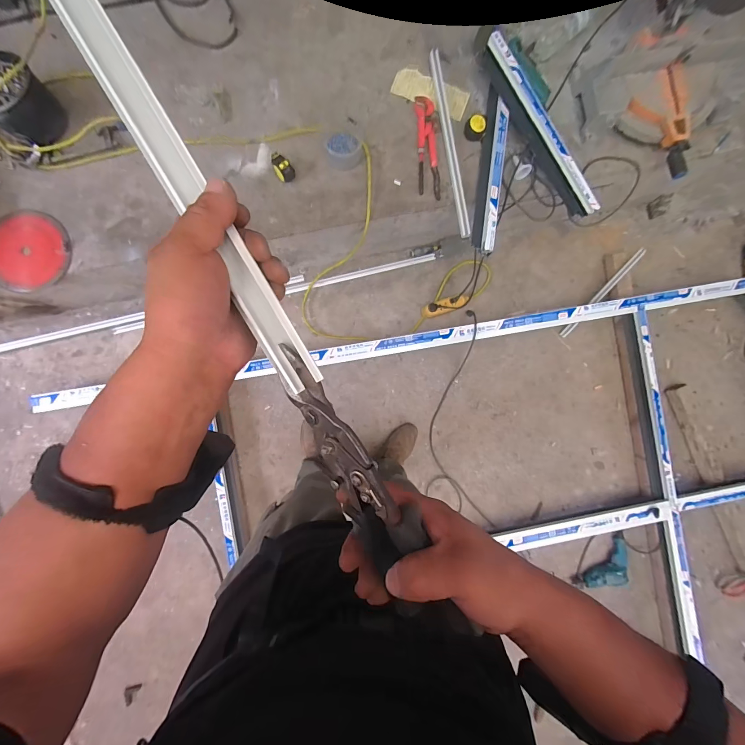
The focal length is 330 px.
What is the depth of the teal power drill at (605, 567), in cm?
117.9
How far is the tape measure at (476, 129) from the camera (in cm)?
90.6
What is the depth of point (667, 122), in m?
0.864
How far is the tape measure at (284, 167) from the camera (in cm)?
86.9
